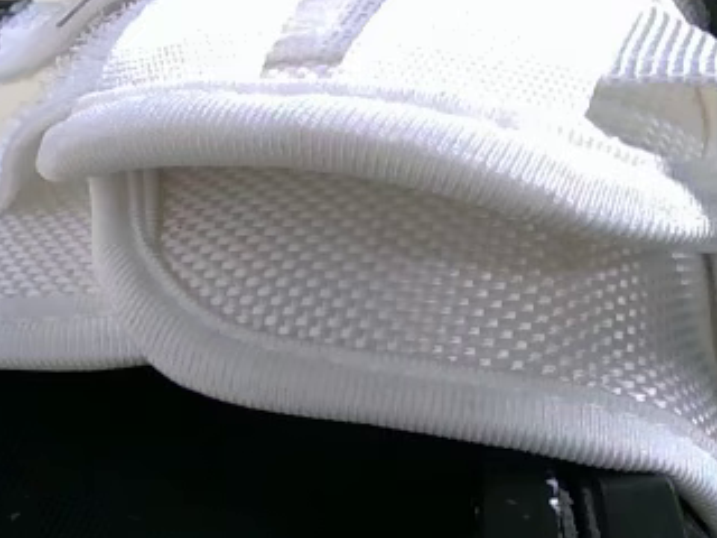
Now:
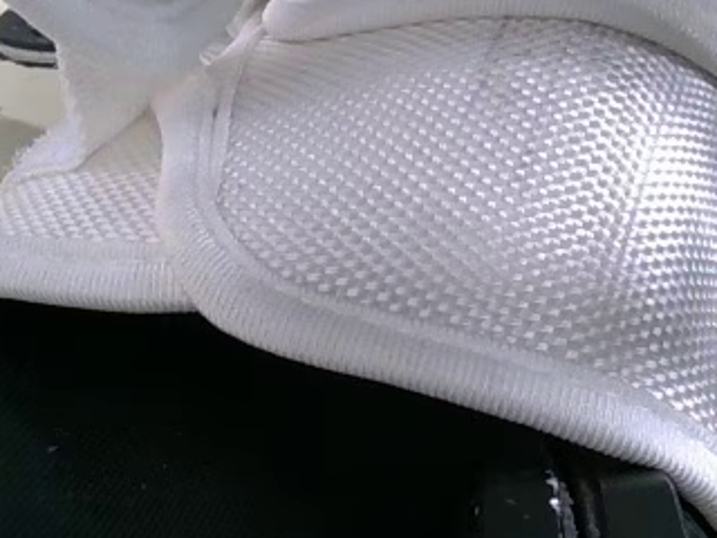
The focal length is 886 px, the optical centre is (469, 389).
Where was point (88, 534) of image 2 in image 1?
out of view
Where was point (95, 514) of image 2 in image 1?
out of view
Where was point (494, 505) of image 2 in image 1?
on the gripper
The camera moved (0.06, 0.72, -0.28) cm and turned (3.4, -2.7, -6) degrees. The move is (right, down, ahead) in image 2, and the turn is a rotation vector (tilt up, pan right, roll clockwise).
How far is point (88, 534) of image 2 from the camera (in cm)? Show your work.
Same point in image 1: out of view, so can't triangulate
Estimated depth ≈ 9.7 cm
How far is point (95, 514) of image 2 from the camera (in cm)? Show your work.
Same point in image 1: out of view, so can't triangulate
Estimated depth ≈ 9.8 cm
